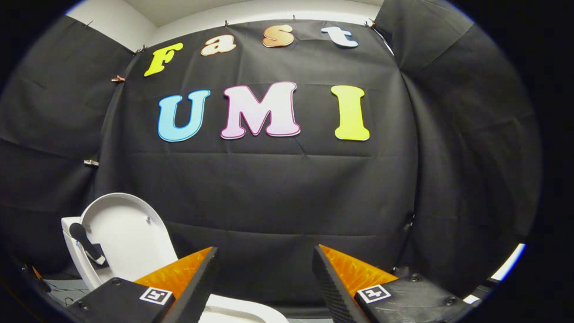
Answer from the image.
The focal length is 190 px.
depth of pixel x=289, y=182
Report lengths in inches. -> ~31.5 inches
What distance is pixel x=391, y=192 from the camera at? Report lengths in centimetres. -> ~75.3 centimetres
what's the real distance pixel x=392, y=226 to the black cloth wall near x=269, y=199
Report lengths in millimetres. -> ~570 millimetres
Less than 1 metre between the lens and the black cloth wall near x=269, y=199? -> yes
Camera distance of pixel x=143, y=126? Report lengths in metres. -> ~0.944 metres
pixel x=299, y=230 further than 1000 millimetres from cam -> no
